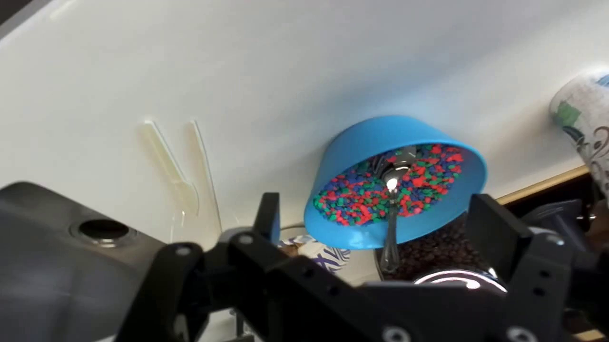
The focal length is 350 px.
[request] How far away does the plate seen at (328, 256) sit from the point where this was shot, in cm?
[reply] Roughly 53.2 cm.
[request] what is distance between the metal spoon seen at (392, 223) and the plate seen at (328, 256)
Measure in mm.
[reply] 173 mm
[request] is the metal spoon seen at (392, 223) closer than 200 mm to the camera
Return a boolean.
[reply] False
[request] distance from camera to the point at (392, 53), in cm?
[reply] Maybe 27.3 cm.
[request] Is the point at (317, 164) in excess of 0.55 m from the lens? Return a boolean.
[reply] False
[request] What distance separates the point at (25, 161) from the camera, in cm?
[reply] That's 29.4 cm.
